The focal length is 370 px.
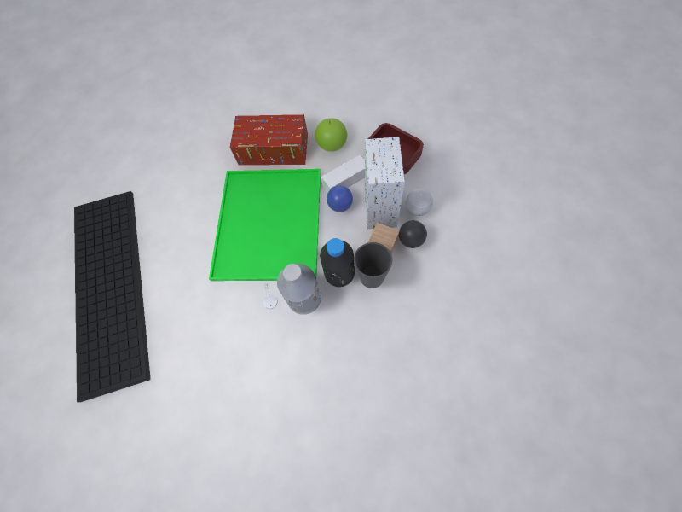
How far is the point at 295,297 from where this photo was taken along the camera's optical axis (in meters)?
0.64

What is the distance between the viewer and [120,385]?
2.236 feet

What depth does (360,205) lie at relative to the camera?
82.4 cm

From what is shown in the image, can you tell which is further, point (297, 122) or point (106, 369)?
point (297, 122)

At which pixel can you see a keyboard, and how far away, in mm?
(108, 299), 750 mm

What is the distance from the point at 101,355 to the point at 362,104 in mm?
798

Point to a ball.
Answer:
(339, 198)

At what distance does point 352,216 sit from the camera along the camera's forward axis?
81.4 centimetres

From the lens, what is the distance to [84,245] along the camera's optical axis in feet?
2.63

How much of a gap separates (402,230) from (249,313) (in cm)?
34.5

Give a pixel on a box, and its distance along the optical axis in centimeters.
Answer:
(269, 140), 82.8 centimeters

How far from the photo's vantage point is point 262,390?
678 millimetres

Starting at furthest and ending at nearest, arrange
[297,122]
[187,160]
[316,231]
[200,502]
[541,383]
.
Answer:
[187,160] → [297,122] → [316,231] → [541,383] → [200,502]

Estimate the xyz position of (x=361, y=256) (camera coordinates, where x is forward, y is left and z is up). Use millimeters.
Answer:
(707, -38, -1)

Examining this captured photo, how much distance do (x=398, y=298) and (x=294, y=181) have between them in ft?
1.17

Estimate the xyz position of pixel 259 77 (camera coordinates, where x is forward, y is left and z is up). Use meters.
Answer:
(1.002, 0.219, 0.480)

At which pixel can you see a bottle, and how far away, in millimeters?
(299,288), 632 millimeters

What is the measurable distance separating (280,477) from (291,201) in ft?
1.75

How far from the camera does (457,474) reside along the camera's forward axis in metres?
0.61

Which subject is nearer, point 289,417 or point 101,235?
point 289,417

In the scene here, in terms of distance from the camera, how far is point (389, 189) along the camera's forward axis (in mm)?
665
